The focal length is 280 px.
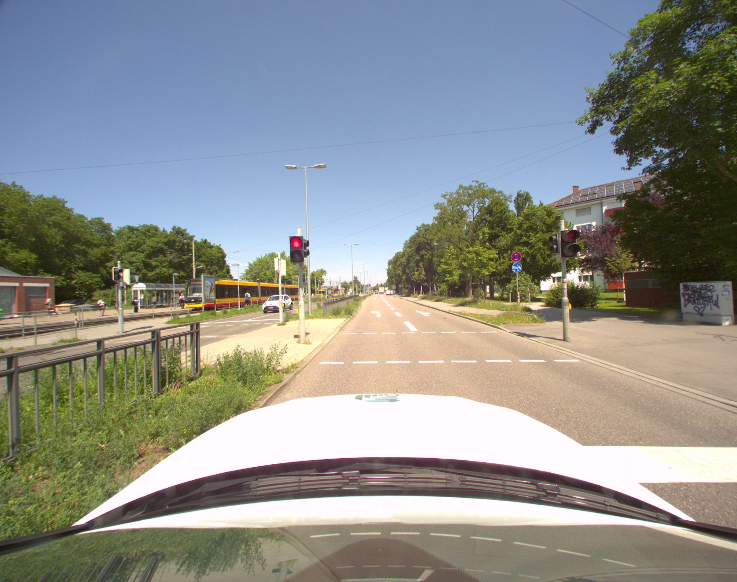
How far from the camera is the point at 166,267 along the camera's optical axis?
55661mm

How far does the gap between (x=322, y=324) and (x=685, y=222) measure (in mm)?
14669

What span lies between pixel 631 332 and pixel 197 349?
11.0 m

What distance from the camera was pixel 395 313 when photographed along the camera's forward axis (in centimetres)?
1817

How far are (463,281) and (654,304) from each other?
2711cm

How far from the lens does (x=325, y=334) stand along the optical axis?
942 cm

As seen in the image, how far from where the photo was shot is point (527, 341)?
7943 mm

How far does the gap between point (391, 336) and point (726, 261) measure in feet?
38.7

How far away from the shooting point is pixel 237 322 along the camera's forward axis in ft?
52.6

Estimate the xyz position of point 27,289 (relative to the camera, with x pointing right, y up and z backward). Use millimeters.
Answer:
(-28157, -10, -22432)

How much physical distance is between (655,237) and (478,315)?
7739mm

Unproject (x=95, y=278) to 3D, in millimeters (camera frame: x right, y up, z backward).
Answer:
(-61753, 2266, -61271)

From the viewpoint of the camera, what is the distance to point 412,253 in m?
60.0

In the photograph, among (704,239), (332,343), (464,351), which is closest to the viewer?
(464,351)

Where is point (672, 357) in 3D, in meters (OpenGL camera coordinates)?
(6.04, -1.35, -5.57)

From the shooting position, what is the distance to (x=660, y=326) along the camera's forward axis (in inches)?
345

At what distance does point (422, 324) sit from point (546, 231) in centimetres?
2398

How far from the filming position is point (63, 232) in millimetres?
56703

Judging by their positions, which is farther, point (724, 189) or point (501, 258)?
point (501, 258)

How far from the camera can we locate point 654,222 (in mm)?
11529

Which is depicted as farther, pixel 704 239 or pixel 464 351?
pixel 704 239

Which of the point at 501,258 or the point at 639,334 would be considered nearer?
the point at 639,334

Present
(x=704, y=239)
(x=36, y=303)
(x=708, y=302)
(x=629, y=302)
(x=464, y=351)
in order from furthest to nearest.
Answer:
(x=36, y=303), (x=629, y=302), (x=704, y=239), (x=708, y=302), (x=464, y=351)
